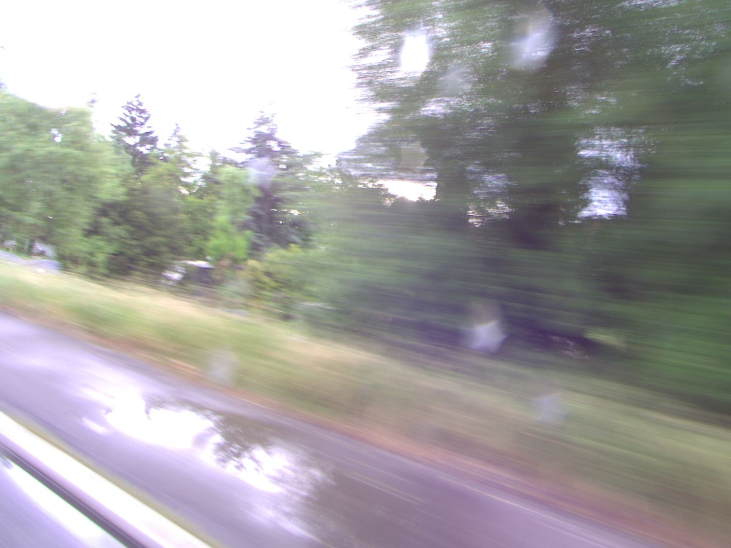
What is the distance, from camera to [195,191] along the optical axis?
29289mm

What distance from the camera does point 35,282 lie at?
7603 millimetres

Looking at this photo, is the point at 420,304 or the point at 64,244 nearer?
the point at 420,304

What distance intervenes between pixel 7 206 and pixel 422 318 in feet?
52.1

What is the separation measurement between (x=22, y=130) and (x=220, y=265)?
8.88 m

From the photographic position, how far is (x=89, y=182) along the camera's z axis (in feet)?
53.8

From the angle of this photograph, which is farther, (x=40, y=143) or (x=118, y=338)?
(x=40, y=143)

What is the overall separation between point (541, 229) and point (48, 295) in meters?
7.15

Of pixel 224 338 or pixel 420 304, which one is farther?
pixel 224 338

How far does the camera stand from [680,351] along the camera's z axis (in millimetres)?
3405

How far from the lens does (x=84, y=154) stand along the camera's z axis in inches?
688

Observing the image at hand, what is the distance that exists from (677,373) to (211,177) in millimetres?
29471

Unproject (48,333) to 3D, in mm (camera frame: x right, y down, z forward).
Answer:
(-4829, 875, 7483)

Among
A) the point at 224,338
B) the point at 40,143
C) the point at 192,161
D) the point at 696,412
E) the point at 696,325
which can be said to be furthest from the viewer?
the point at 192,161

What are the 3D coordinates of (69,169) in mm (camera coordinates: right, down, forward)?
(-9523, -3240, 15922)

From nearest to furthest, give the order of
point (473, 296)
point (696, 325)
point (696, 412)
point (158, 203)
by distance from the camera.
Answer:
point (696, 325) < point (696, 412) < point (473, 296) < point (158, 203)

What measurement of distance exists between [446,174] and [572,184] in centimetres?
123

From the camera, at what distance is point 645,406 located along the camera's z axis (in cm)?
379

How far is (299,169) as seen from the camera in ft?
23.2

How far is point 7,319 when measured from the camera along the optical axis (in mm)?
8298

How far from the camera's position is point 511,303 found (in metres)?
5.55

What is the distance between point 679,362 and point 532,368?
4.66 feet

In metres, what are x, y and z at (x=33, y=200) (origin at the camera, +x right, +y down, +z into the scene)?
(-10.39, -2.20, 15.51)
